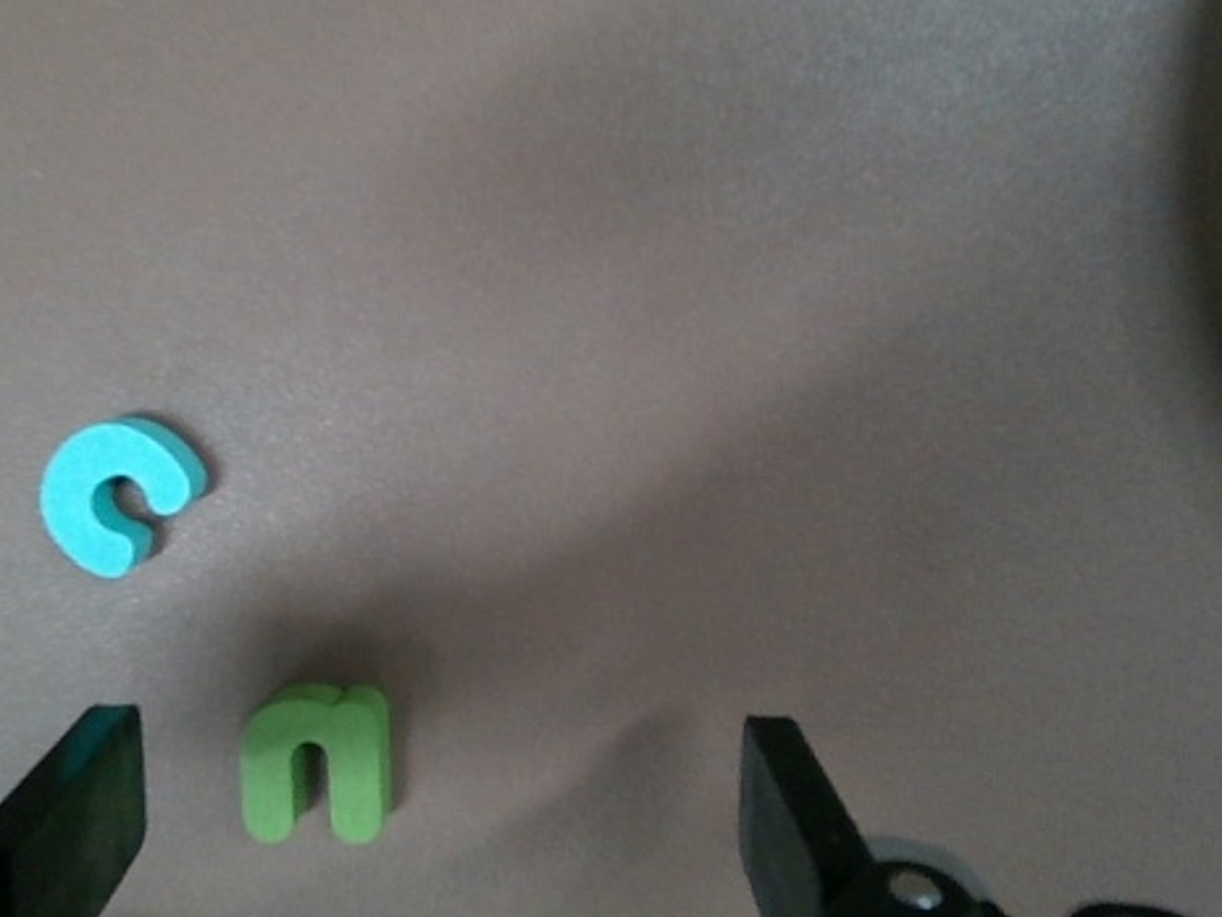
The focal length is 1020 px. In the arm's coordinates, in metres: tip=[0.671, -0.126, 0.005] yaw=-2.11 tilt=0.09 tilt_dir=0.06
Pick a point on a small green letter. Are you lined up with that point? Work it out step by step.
Small green letter: at (308, 715)
Going straight down, the gripper lands at: (448, 747)
Offset right in the image ≈ -0.022 m
Offset up in the image ≈ 0.008 m
Image right, in the arm's axes = (cos(yaw), sin(yaw)) = (cos(-2.11), sin(-2.11)) = (-0.513, -0.858)
Image up, in the arm's axes = (-sin(yaw), cos(yaw)) = (0.858, -0.513)
Move = offset right · image right + offset up · image up = -0.022 · (-0.513, -0.858) + 0.008 · (0.858, -0.513) = (0.018, 0.015) m
Goal = tip + move = (0.671, -0.126) + (0.018, 0.015) = (0.689, -0.111) m
Length of the move = √(0.018² + 0.015²) = 0.023 m
Lined up (within 0.02 m)? 0.023 ≥ 0.02, so no
